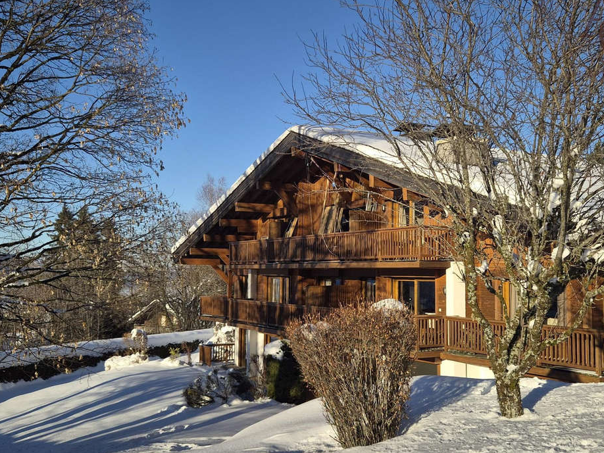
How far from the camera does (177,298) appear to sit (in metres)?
47.3

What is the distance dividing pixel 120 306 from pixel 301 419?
153 inches

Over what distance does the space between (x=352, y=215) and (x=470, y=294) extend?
12.3 meters

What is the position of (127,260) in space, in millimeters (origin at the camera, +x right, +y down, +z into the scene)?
(-2814, 555, 9551)

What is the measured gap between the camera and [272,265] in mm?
22048

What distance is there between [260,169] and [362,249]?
5.73 metres

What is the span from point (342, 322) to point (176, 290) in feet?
145

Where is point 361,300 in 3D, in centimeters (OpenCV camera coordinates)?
(195, 243, 1907)

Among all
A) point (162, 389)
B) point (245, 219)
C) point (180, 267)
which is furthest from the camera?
point (180, 267)

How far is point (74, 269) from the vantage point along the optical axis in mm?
9303

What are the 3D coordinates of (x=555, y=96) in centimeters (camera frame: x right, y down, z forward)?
(324, -166, 743)

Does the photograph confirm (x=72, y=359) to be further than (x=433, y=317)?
No

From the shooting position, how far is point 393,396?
8.00m

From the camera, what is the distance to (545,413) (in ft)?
26.7

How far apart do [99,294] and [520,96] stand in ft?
22.7

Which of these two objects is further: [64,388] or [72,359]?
[64,388]

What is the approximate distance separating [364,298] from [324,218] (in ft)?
12.4

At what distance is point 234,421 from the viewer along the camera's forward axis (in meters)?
16.6

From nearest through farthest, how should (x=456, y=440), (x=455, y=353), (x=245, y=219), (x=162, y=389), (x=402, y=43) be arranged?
(x=456, y=440) < (x=402, y=43) < (x=455, y=353) < (x=162, y=389) < (x=245, y=219)

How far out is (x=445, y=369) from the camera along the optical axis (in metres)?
15.6

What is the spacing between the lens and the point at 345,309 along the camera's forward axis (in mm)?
8519

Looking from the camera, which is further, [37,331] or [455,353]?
[455,353]

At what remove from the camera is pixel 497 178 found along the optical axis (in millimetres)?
9908
